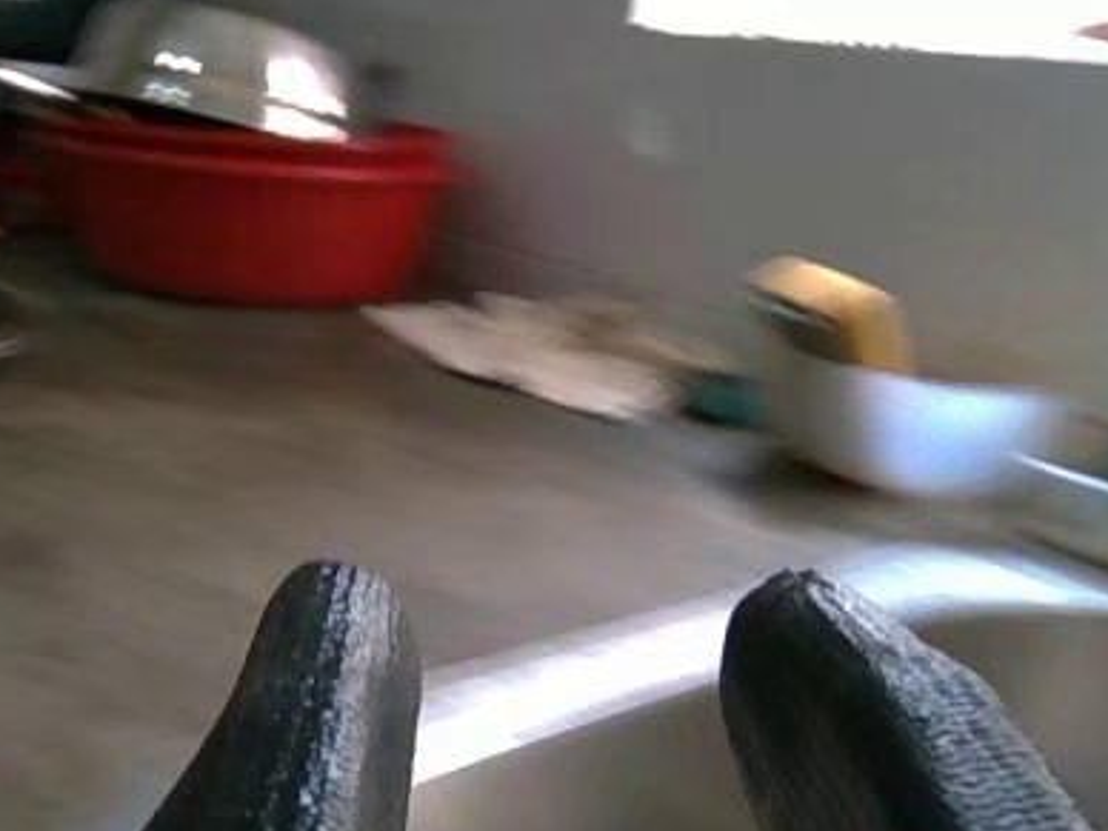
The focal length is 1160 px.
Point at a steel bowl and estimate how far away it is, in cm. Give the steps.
Location: (224, 64)
Endpoints: (86, 33), (354, 93)
Apparent size = sqrt((354 - 86)^2 + (93 - 33)^2) = 275 px
Actual size ≈ 18.2 cm
Depth = focal length * actual size / apparent size = 1160 * 18.2 / 275 = 76.8 cm
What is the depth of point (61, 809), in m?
0.23
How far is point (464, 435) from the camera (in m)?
0.51
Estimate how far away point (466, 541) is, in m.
0.40
